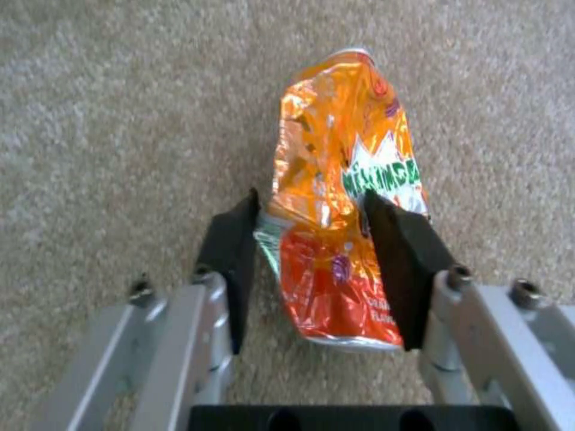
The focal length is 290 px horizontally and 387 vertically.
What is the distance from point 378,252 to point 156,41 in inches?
5.40

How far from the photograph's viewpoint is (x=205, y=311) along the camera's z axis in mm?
75

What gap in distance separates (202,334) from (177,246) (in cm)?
7.1

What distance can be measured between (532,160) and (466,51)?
6.9cm

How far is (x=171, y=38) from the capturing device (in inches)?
6.08

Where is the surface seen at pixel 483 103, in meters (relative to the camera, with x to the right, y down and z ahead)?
(0.128, -0.055, 0.190)

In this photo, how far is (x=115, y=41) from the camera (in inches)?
5.86

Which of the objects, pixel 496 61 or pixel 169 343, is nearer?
pixel 169 343

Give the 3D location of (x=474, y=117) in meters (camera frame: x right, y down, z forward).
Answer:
(0.120, -0.047, 0.186)

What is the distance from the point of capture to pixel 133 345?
0.075m

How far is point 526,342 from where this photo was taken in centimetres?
6.1

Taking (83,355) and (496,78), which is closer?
(83,355)

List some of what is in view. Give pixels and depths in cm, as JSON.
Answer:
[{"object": "crushed orange wrapper", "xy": [341, 198], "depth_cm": 12.6}]

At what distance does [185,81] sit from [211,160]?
0.035 m

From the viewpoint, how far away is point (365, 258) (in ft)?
0.410

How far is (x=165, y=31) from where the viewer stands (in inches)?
6.08

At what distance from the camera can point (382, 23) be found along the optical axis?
187mm

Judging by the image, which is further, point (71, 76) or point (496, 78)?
point (496, 78)
